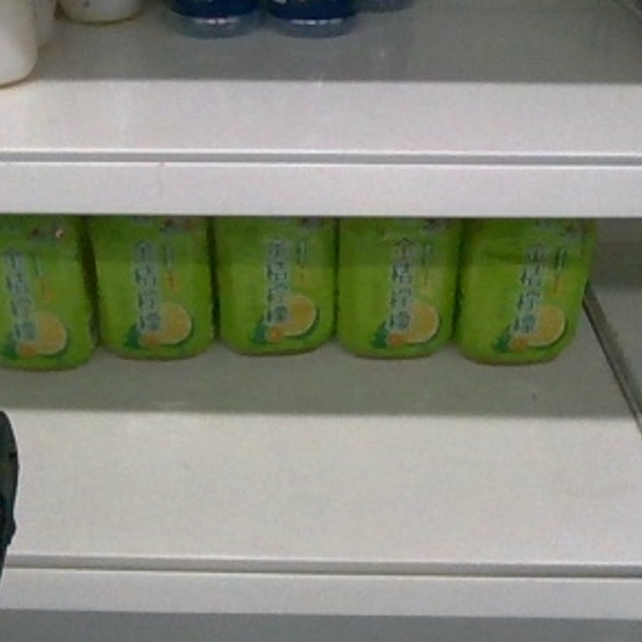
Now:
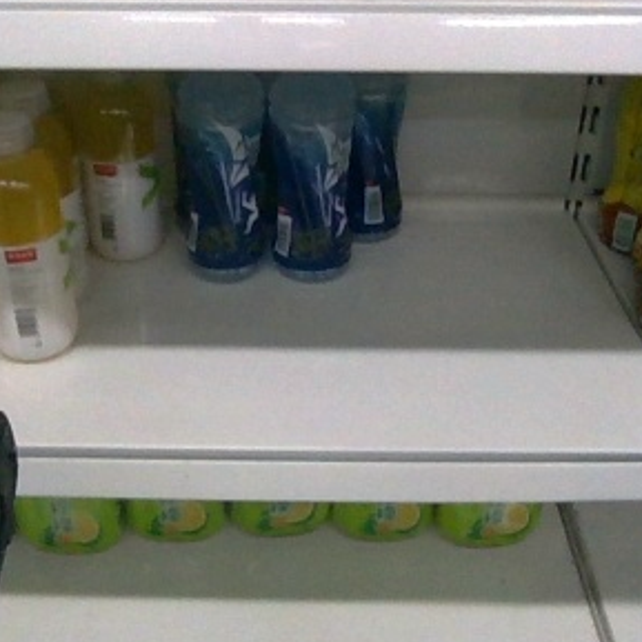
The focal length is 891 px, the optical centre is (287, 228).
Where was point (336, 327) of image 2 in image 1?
[343, 68]
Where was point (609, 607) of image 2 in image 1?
out of view
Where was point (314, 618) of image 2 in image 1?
[317, 432]
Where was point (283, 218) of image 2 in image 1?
out of view
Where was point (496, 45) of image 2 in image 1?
out of view
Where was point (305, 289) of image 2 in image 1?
[306, 45]
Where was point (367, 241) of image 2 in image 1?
[378, 8]
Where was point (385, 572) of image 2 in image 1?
[399, 388]
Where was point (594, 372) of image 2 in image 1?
out of view
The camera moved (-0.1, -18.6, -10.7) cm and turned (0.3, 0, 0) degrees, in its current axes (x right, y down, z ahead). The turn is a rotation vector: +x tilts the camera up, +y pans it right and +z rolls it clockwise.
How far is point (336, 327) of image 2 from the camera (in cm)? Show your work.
In image 1: (343, 68)
Lens distortion: small
Corrected for the turn = (343, 68) rotated by (-0.3, 0, 0) degrees = (343, 73)
Parallax in y = 73 − 327 = -254 px
Pixels from centre = 73 − 228 = -155 px
Depth = (focal length × move down − pixels from centre × move ahead) / parallax = (891 × (-18.6) − (-155) × (-10.7)) / (-254) = (-16572.6 − 1658.5) / (-254) = -18231.1 / (-254) = 71.8 cm
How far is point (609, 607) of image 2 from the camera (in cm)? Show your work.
In image 1: out of view, so can't triangulate
Depth ≈ 77.9 cm
